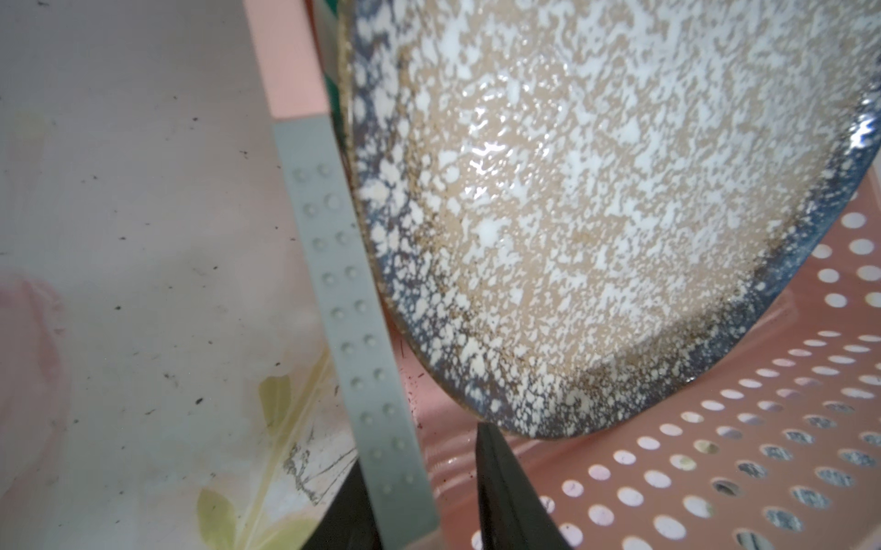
Measure how far the speckled plate at [610, 163] is from the gripper's fingertips.
Answer: About 4.2 in.
